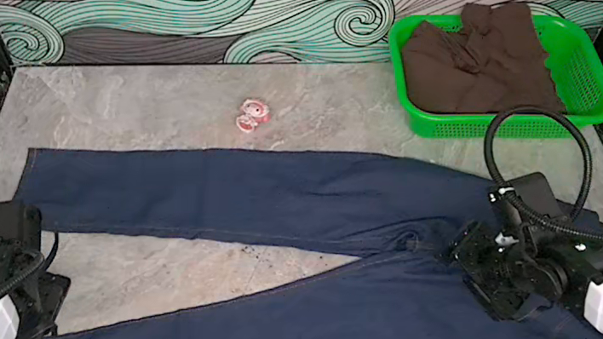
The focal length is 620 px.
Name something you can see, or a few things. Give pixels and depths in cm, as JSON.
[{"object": "small pink white toy", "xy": [254, 112], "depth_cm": 113.1}]
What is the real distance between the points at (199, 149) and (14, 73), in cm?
43.7
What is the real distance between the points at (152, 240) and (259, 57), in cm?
45.9
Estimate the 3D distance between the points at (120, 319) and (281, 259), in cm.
25.8
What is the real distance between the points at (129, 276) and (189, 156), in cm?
24.8
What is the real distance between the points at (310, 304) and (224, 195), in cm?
23.6
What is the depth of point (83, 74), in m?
1.24
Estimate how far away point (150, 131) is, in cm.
114.4
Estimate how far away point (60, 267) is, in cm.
96.5
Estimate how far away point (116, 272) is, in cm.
96.1
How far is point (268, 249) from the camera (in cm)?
98.7
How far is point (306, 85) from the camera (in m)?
1.23
